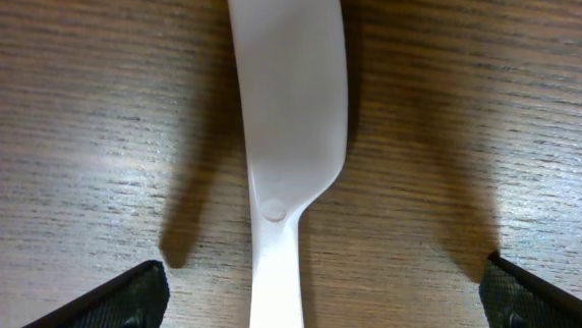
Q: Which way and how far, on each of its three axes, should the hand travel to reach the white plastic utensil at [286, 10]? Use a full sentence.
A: The arm brings its fingertips to the white plastic utensil by translating the gripper 0.007m to the left, 0.070m up and 0.003m back.
